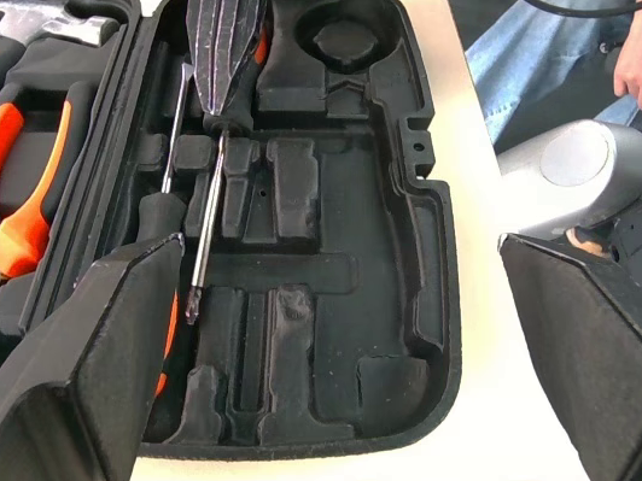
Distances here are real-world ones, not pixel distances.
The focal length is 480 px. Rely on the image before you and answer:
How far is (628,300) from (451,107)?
20.7 centimetres

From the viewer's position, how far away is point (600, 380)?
7.2 centimetres

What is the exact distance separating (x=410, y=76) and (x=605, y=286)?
0.185m

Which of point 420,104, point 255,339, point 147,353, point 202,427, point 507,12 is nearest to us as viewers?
point 147,353

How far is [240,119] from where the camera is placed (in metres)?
0.220

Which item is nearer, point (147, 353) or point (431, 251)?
point (147, 353)

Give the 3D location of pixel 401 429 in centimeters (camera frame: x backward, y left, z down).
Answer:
(-15.7, -2.6, 6.2)

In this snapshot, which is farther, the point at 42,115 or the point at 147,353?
the point at 42,115

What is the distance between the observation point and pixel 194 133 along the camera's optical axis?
0.227 meters

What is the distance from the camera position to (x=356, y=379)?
7.12 inches

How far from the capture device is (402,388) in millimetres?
175

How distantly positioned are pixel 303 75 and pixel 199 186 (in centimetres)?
7.9

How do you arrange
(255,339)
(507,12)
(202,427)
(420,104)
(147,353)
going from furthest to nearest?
1. (507,12)
2. (420,104)
3. (255,339)
4. (202,427)
5. (147,353)

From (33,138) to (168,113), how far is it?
6.3 cm

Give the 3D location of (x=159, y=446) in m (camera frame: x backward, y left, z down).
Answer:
(-0.147, 0.050, 0.064)

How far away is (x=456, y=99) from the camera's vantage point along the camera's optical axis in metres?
0.262

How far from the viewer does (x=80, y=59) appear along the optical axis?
0.237m

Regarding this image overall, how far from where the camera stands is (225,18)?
7.70 inches

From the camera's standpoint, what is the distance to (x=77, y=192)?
0.191 metres

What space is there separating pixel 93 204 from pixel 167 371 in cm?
7.5

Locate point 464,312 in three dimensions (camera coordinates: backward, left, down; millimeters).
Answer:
(-202, -60, 30)

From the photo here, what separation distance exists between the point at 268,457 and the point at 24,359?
10.4 cm

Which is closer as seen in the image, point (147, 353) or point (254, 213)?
point (147, 353)
